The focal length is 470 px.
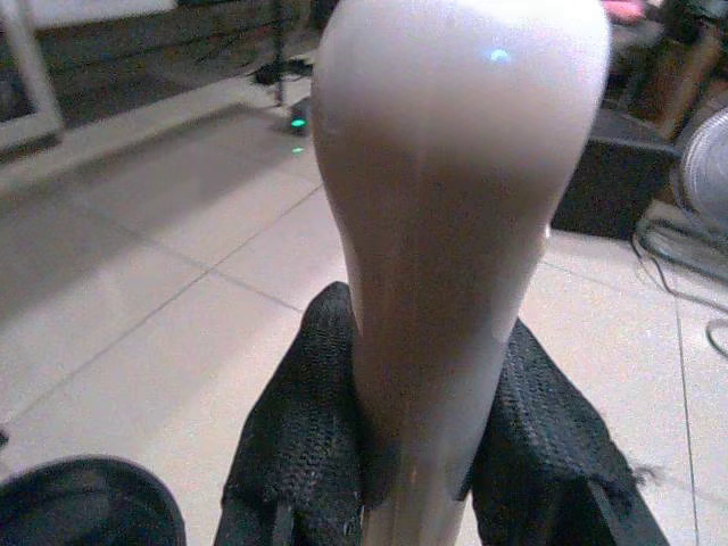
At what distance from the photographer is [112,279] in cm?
95.8

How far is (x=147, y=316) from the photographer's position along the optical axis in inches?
35.27

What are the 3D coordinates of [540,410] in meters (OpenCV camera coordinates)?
(0.023, 0.018, 0.061)

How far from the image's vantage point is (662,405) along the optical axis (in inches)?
34.11

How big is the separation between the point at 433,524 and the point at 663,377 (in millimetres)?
1033

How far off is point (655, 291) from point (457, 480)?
125.1cm

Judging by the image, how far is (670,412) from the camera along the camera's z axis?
0.857m

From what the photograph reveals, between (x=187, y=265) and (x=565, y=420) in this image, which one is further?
(x=187, y=265)

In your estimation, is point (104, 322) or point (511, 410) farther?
point (104, 322)

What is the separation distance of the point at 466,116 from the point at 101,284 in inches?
41.19

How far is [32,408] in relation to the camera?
747mm

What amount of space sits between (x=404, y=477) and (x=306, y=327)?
0.086 ft

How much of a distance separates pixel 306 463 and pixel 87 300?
3.316 feet

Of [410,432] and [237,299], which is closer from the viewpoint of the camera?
[410,432]

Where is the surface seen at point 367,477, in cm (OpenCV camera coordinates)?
(0.0, 3.1, 7.1)

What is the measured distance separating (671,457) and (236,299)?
2.763 ft

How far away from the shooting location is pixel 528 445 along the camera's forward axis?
58 millimetres

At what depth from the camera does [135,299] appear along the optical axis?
92.4 centimetres

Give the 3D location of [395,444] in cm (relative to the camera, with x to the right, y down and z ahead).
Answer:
(0.4, 2.3, 6.3)

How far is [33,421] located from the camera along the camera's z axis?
2.406 ft

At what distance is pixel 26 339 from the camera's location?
0.835 metres
